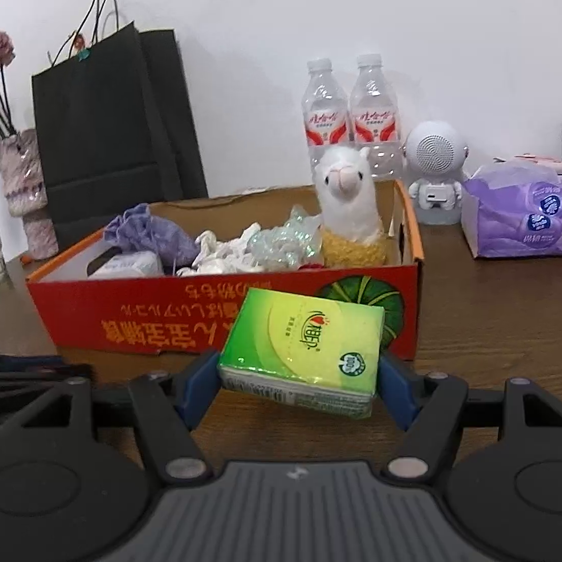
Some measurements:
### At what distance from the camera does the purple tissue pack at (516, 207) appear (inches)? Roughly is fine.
13in

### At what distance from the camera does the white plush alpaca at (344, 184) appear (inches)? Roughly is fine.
11in

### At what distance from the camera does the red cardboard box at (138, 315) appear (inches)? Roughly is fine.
10in

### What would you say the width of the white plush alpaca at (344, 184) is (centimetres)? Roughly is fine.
5cm

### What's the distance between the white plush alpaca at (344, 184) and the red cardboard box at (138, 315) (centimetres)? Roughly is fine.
18cm

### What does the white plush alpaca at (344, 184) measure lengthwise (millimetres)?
82mm

